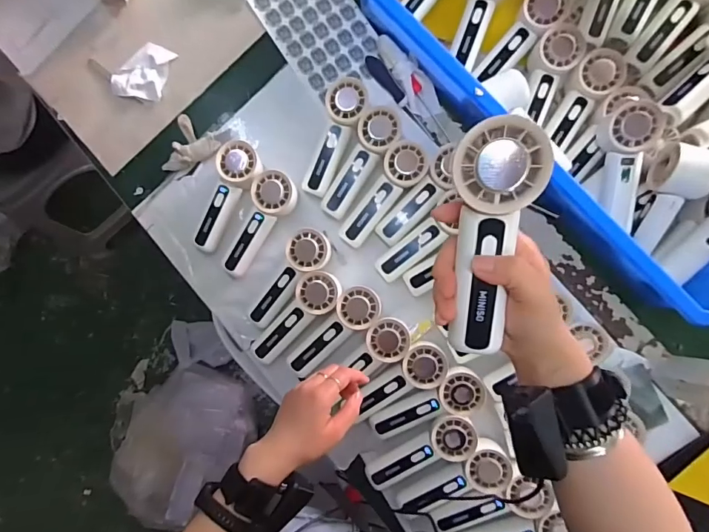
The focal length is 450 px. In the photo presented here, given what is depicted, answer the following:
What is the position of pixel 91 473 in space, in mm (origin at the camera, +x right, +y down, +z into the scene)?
(-967, 762, 1497)

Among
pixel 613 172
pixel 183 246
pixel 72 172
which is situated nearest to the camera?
pixel 613 172

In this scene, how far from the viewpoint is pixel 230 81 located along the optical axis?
687 millimetres

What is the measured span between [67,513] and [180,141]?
1.61 meters

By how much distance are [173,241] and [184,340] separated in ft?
2.66

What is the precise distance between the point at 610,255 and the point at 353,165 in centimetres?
36.5

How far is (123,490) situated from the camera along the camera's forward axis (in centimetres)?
122.7

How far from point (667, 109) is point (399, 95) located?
0.33m

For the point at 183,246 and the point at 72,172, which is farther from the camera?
the point at 72,172

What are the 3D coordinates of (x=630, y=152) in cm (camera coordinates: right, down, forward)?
(32.9, -13.4, 58.2)

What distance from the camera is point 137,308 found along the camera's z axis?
1.43 meters

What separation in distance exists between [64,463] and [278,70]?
157.9 cm

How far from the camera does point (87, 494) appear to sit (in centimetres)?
149.9

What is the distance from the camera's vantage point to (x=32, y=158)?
92.5 cm

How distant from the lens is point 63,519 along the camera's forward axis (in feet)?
4.92

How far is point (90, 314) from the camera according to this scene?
140.7cm

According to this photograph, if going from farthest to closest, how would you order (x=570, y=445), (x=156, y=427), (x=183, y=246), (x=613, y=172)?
1. (x=156, y=427)
2. (x=183, y=246)
3. (x=613, y=172)
4. (x=570, y=445)

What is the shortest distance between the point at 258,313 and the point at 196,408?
2.546 feet

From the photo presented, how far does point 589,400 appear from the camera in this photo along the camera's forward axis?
33.3 centimetres

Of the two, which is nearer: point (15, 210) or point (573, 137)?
point (573, 137)

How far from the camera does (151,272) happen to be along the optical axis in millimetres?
1434

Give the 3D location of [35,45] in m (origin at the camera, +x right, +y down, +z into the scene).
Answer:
(-0.522, -0.356, 0.709)

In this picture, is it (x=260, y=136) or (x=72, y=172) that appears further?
(x=72, y=172)
